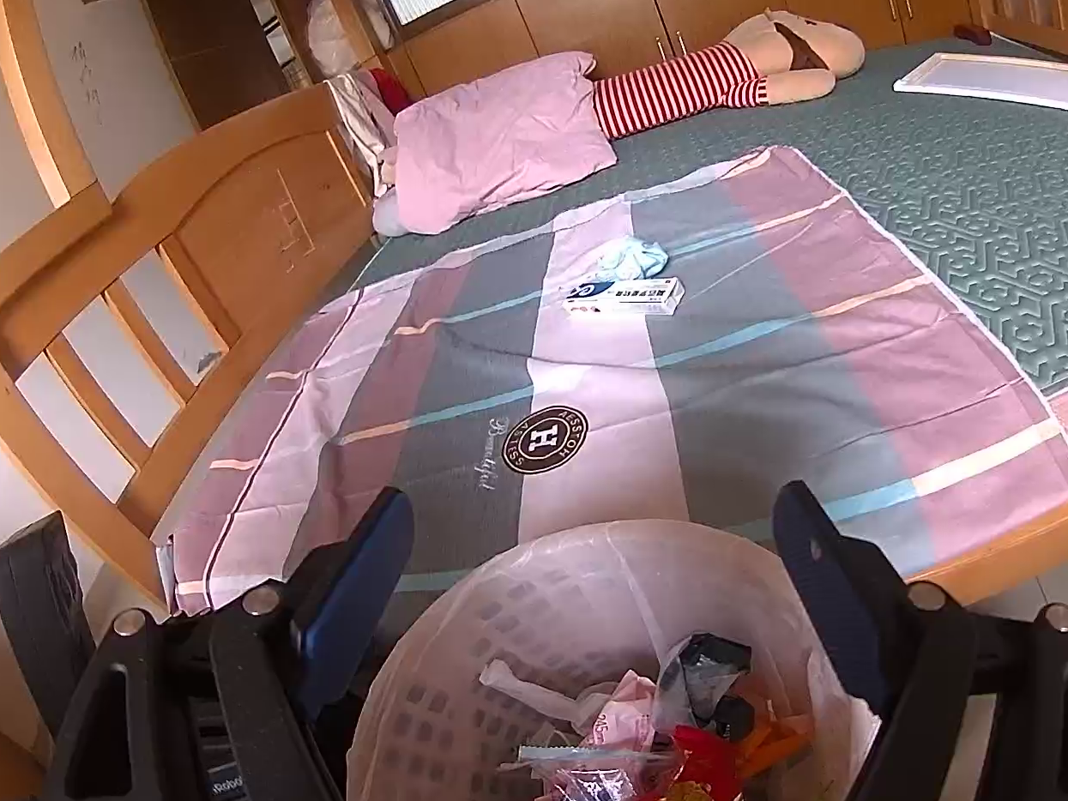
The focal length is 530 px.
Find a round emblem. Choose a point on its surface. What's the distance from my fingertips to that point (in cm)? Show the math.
Where the fingertips would meet: at (602, 496), depth ≈ 12.9 cm
Round emblem: at (550, 435), depth ≈ 46.1 cm
Forward = object depth - fingertip depth = 46.1 - 12.9 = 33.2 cm
Right of the fingertips ≈ -4.3 cm
Down from the fingertips ≈ 3.8 cm
Straight-line distance = √(forward² + right² + down²) = √(33.2² + (-4.3)² + 3.8²) = 33.7 cm
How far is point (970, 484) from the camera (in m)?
0.275
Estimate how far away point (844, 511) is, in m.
0.303
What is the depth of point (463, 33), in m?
1.349
